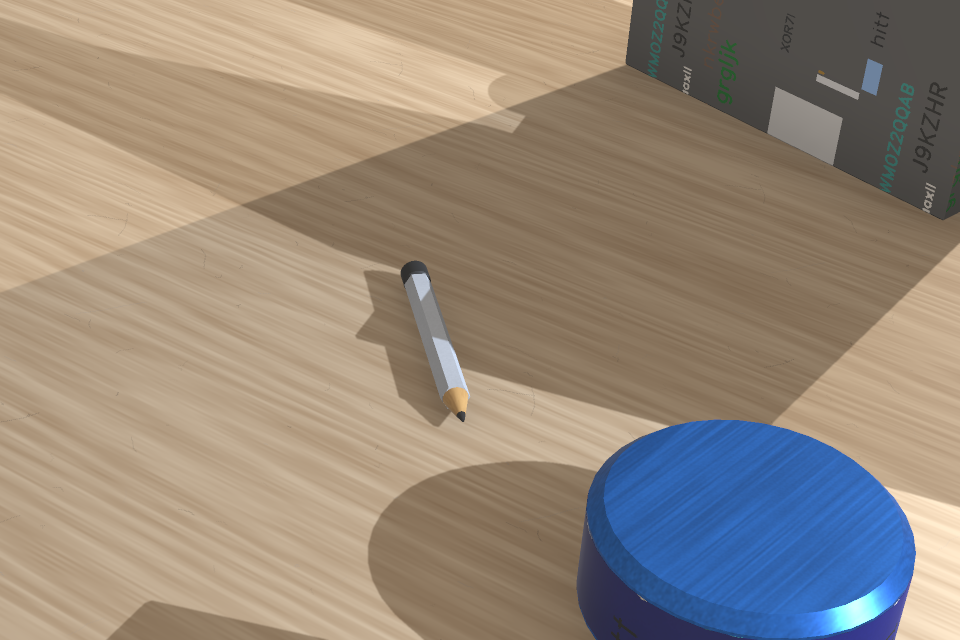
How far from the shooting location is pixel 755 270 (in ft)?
1.965

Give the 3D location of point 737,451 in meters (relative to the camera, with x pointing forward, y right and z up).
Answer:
(0.452, 0.069, -0.035)

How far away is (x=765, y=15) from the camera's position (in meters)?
0.669

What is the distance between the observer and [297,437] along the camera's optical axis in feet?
1.642

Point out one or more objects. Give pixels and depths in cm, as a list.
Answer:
- pencil (435,338): 53.4 cm

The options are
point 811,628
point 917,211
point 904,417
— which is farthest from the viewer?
point 917,211

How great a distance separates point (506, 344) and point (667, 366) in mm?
53

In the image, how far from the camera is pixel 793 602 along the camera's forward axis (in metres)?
0.403

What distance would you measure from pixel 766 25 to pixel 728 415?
0.211 m

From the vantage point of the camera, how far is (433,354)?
0.529 m

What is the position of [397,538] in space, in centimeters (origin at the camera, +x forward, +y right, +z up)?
(46.6, -2.3, -6.1)

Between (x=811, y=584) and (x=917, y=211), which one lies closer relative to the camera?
(x=811, y=584)

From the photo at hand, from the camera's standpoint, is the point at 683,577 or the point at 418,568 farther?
the point at 418,568

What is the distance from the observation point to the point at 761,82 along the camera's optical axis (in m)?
0.682

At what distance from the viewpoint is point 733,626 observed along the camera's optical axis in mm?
399

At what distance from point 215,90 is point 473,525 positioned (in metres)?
0.286

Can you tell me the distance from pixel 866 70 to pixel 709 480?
259mm

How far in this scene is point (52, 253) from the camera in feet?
1.893
